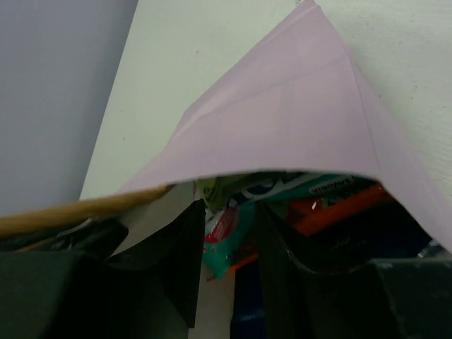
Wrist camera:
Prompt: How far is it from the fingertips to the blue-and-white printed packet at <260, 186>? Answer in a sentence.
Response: The Euclidean distance from the gripper fingertips to the blue-and-white printed packet at <260, 186> is 23mm.

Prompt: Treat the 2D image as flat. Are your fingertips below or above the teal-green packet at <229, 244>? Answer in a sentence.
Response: The fingertips appear above the teal-green packet at <229, 244> in the 2D image.

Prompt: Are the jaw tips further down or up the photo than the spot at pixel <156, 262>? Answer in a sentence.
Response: In the photo, the jaw tips appear further up.

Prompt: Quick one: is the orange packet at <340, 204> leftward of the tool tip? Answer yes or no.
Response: No.

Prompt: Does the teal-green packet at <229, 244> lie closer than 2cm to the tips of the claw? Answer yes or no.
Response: No.

